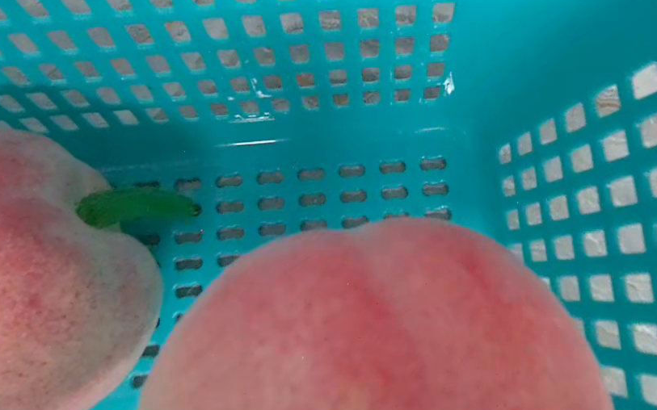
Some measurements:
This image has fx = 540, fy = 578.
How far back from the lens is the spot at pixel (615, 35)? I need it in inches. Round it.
5
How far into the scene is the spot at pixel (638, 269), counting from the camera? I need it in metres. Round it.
0.12
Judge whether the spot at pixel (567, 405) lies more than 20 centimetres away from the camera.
nope
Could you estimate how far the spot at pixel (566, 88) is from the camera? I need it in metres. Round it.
0.14
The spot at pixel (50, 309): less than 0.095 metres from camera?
nope
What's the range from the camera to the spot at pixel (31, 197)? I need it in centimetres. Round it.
14
